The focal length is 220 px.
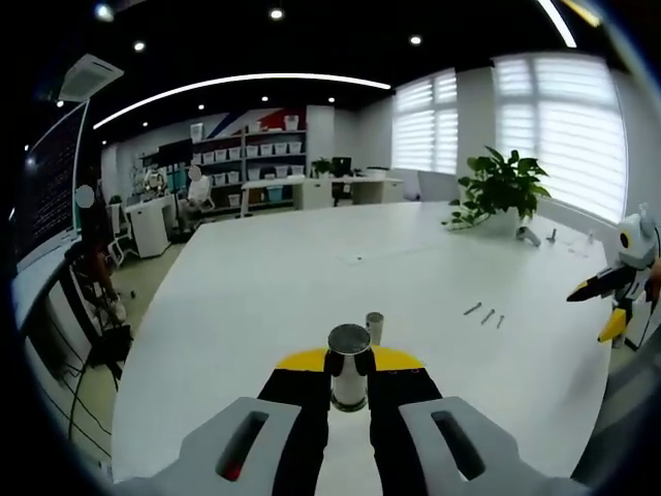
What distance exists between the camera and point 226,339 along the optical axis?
25.9 cm

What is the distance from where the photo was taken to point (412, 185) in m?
3.526

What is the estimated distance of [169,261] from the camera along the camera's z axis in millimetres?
2179

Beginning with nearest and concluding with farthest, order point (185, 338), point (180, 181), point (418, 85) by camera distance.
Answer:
1. point (185, 338)
2. point (180, 181)
3. point (418, 85)

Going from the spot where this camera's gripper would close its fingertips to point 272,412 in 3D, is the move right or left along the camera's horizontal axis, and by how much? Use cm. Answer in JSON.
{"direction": "left", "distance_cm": 2.6}

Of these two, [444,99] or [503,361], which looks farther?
[444,99]

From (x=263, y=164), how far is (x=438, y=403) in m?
5.136

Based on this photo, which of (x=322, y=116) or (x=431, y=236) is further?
(x=322, y=116)

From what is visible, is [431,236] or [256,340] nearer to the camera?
[256,340]

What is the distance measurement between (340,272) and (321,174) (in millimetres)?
2991

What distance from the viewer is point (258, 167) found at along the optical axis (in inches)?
172.04

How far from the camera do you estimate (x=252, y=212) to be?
4389mm

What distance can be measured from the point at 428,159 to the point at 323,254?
3304 millimetres

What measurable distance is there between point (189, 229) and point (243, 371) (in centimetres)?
377.3

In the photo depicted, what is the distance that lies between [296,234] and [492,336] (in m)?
0.599

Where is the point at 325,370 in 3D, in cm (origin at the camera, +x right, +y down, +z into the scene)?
(-0.8, 5.0, 8.4)

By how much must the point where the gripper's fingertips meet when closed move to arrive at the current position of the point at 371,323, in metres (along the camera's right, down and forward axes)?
(0.024, 0.017, 0.106)

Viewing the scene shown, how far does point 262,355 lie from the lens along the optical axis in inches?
9.51

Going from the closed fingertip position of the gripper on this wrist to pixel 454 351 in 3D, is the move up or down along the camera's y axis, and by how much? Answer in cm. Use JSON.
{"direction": "down", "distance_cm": 7.3}

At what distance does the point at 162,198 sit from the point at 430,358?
3.738m

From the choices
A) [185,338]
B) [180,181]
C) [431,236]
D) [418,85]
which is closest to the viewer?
[185,338]

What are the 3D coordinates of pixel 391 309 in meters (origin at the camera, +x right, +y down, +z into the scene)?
(0.075, 0.091, 0.338)

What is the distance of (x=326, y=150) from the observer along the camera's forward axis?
15.916 feet

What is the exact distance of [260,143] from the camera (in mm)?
4211

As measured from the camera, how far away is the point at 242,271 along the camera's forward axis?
1.471ft

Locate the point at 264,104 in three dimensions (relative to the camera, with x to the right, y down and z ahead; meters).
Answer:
(-1.919, -3.532, 4.093)

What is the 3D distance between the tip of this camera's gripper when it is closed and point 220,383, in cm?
19.2
